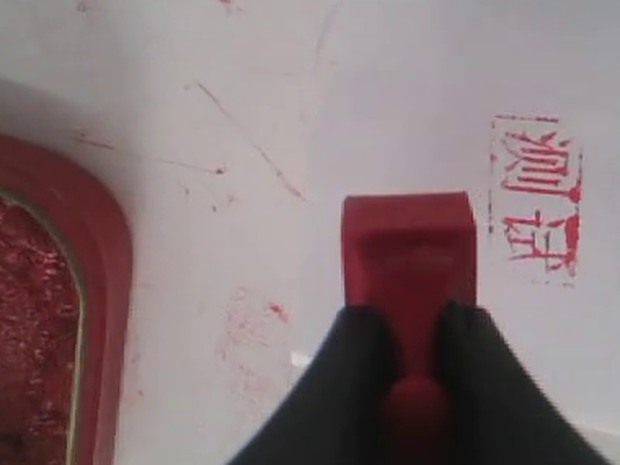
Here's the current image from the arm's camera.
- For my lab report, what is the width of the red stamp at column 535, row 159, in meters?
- 0.019 m
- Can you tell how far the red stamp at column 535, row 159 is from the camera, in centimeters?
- 16.9 cm
